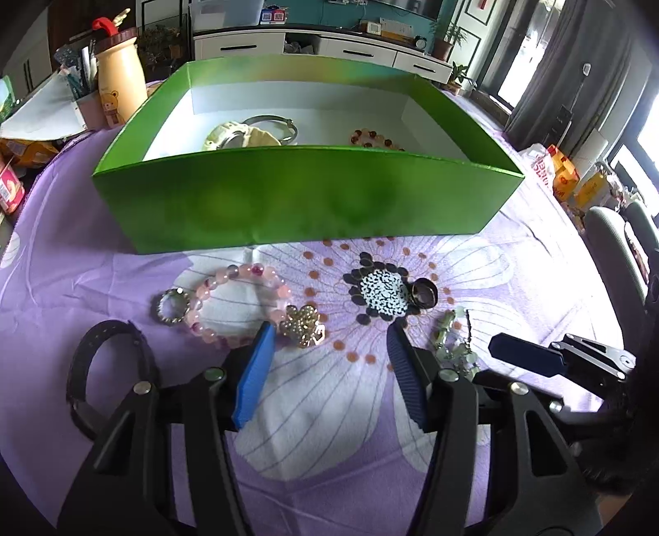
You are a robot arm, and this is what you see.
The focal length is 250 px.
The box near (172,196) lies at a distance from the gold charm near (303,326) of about 9 cm.
